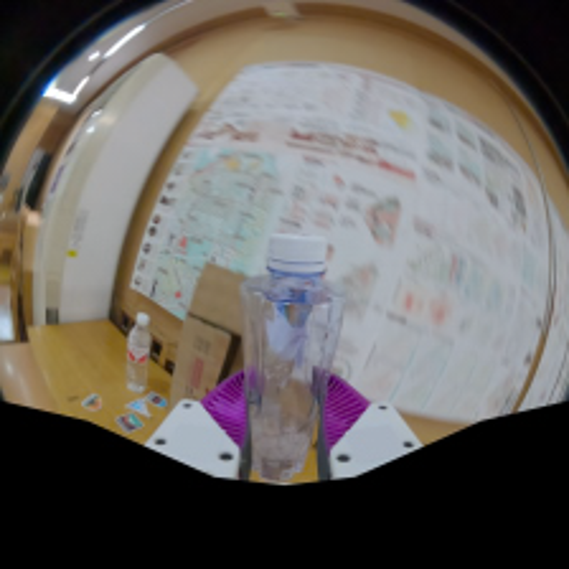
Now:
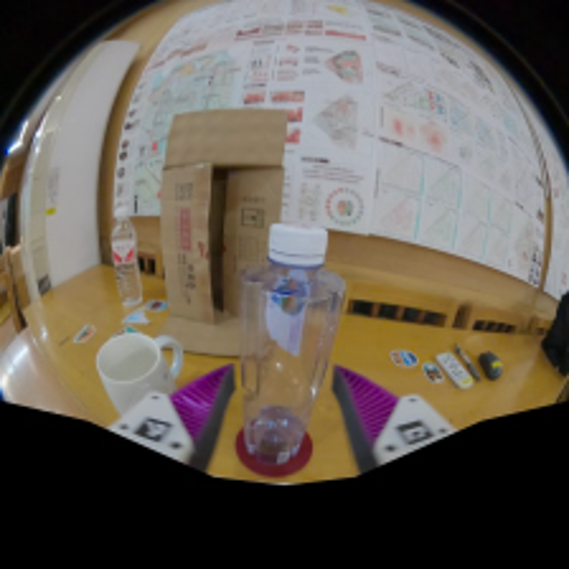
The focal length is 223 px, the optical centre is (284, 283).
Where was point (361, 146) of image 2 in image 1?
[368, 320]
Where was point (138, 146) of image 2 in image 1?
[168, 230]
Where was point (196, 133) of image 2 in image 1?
[223, 294]
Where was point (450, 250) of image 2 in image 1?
[419, 411]
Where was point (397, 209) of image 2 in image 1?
[381, 379]
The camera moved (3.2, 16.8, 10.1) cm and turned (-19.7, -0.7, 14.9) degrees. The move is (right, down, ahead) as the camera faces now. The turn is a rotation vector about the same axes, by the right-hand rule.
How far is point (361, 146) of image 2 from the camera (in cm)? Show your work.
Same point in image 1: (368, 320)
Lens distortion: too large to triangulate
Estimated depth: about 41.2 cm
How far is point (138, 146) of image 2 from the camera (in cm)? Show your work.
Same point in image 1: (168, 230)
Lens distortion: too large to triangulate
Estimated depth: about 50.5 cm
